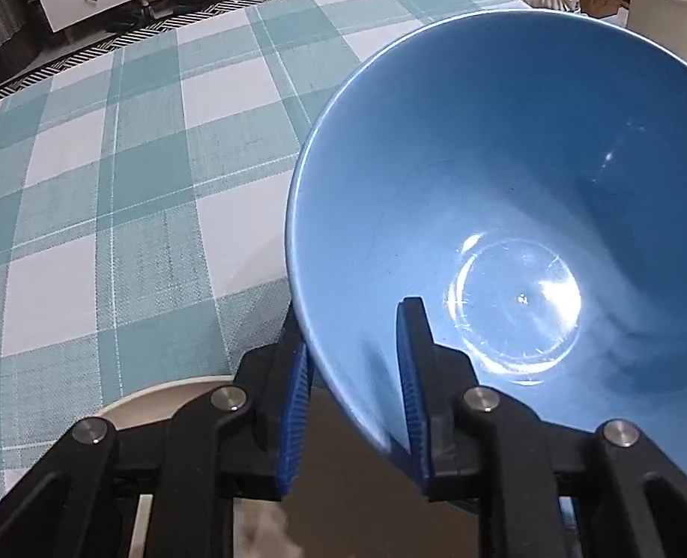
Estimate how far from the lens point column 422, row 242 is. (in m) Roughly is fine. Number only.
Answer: 0.20
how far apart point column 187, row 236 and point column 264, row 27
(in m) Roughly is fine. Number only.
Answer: 0.29
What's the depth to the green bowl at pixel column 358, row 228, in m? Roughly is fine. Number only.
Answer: No green bowl in this image
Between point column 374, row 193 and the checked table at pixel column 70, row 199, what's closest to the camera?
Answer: point column 374, row 193
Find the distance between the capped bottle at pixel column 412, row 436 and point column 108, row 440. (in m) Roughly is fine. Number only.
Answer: Can't see any capped bottle
